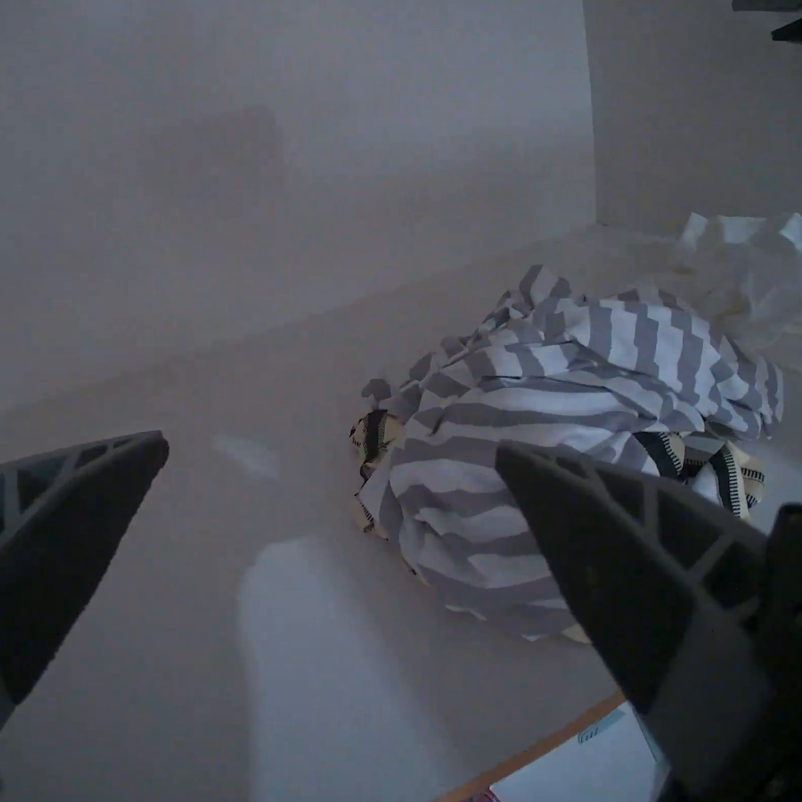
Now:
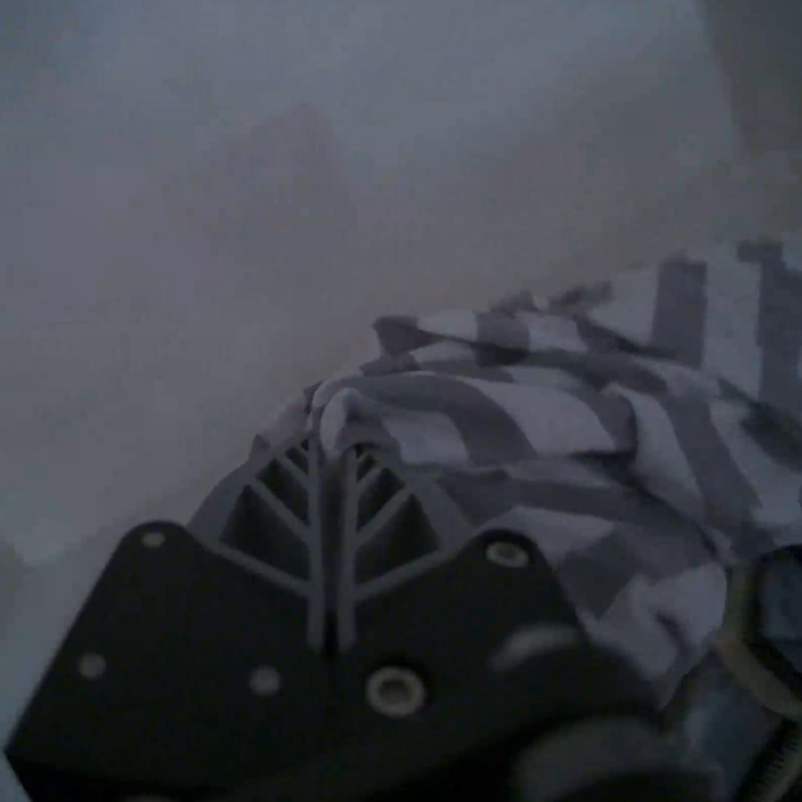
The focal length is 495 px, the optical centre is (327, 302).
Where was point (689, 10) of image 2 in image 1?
[579, 106]
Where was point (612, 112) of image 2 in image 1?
[494, 171]
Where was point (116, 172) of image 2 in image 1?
[104, 119]
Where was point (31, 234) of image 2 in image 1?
[22, 151]
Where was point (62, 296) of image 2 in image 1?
[35, 207]
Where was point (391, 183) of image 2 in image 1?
[314, 183]
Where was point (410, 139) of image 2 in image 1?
[335, 154]
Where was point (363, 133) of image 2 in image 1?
[302, 140]
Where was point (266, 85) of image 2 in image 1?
[237, 84]
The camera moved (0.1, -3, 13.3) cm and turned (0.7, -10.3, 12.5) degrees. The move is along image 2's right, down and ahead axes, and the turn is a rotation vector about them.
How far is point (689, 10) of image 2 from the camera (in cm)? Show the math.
In image 1: (579, 106)
Lens distortion: too large to triangulate
Depth ≈ 48.4 cm
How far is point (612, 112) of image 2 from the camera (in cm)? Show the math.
In image 1: (494, 171)
Lens distortion: too large to triangulate
Depth ≈ 49.1 cm
